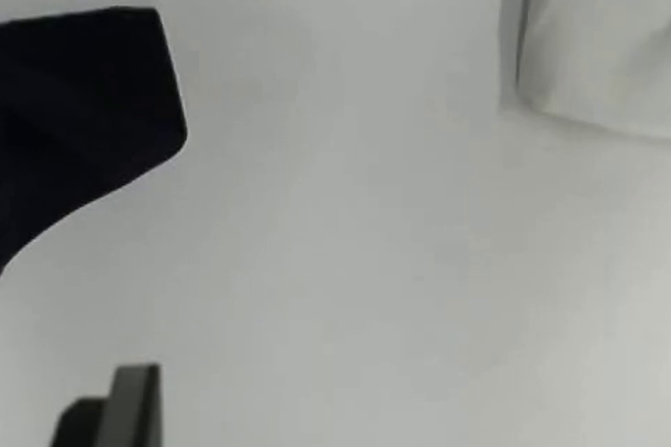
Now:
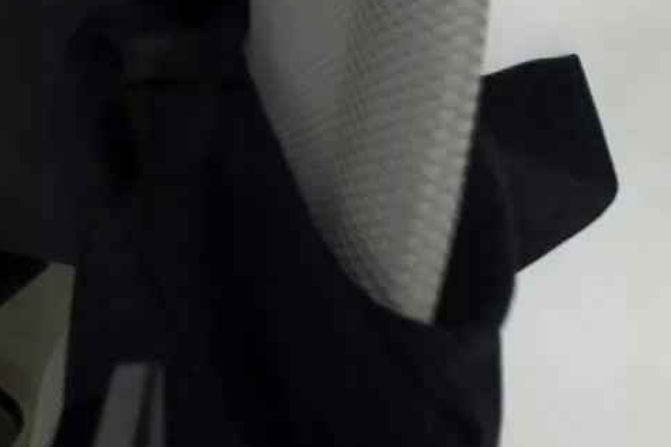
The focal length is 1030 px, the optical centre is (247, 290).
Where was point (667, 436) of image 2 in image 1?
[218, 366]
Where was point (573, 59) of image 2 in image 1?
[152, 13]
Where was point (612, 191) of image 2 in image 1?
[180, 140]
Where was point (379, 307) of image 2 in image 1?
out of view
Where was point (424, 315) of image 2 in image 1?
out of view
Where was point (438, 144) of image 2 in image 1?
out of view
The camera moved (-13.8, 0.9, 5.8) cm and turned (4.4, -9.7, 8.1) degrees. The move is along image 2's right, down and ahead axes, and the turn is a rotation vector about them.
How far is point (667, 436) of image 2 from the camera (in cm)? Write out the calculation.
Same point in image 1: (218, 366)
Lens distortion: small
Without the rotation = (218, 366) rotated by (-4.4, 9.7, -8.1) degrees = (410, 438)
Disparity in x = 410 - 667 = -257 px
Pixels from centre = 410 - 247 = 163 px
Depth = (focal length * move right - pixels from centre * move ahead) / disparity = (1030 * (-13.8) - 163 * 5.8) / (-257) = (-14214 - 945.4) / (-257) = -15159.4 / (-257) = 59.0 cm
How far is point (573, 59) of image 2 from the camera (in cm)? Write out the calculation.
Same point in image 1: (152, 13)
Lens distortion: small
Without the rotation = (152, 13) rotated by (-4.4, 9.7, -8.1) degrees = (295, 101)
Disparity in x = 295 - 573 = -278 px
Pixels from centre = 295 - 247 = 48 px
Depth = (focal length * move right - pixels from centre * move ahead) / disparity = (1030 * (-13.8) - 48 * 5.8) / (-278) = (-14214 - 278.4) / (-278) = -14492.4 / (-278) = 52.1 cm
